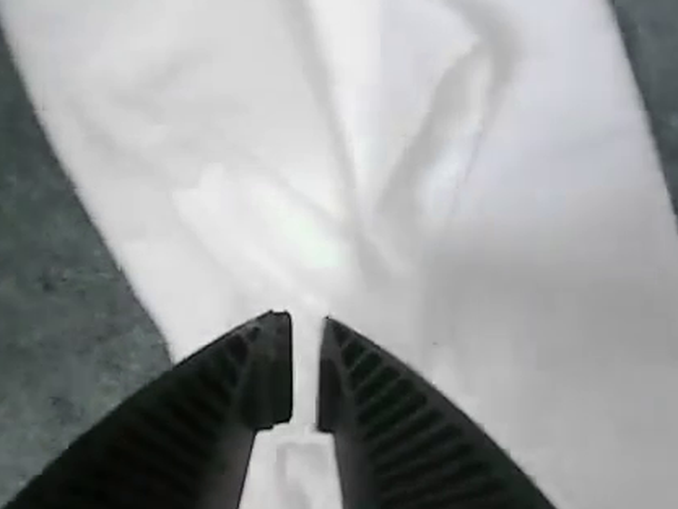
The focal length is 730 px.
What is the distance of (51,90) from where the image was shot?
0.163m

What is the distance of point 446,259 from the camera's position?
0.600 feet

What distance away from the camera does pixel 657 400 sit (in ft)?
0.674

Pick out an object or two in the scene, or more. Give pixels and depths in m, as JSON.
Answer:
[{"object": "white shirt", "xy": [345, 117], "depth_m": 0.165}]

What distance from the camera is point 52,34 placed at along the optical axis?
6.20 inches

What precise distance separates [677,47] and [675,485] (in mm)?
131

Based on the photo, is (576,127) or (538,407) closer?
(576,127)

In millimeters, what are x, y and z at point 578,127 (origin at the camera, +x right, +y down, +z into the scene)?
(55, -29, 168)

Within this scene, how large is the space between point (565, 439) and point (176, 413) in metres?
0.141

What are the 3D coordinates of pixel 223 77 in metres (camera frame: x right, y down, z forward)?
(-0.026, -0.039, 0.161)

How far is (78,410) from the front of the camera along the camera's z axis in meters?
0.205

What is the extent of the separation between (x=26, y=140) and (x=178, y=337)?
0.062m

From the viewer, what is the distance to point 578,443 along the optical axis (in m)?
0.212

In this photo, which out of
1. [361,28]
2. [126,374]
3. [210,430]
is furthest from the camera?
[126,374]

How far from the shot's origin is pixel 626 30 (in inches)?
6.22

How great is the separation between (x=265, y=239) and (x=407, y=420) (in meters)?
0.076

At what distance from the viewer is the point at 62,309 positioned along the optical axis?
19.0 centimetres

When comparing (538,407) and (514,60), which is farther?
(538,407)
